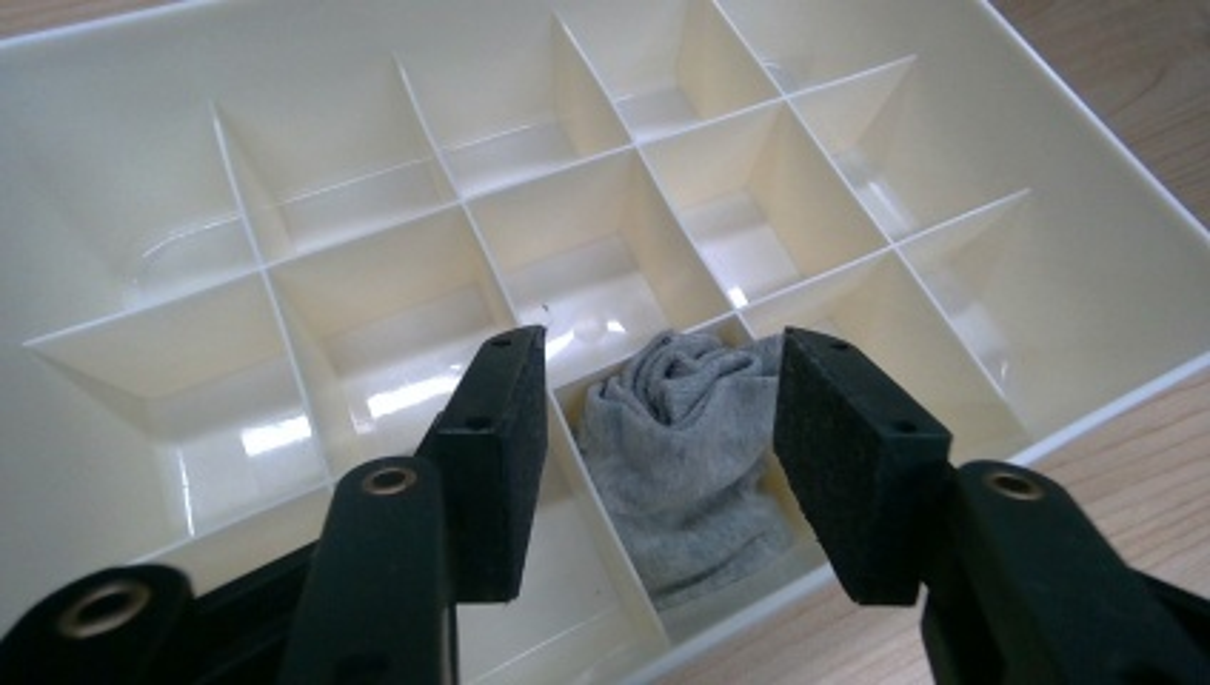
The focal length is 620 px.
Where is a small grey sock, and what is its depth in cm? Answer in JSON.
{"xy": [686, 460], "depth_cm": 14.4}
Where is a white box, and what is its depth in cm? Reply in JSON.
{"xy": [126, 158], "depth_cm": 19.0}
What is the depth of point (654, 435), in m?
0.144
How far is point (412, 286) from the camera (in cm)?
20.4
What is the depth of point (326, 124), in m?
0.210
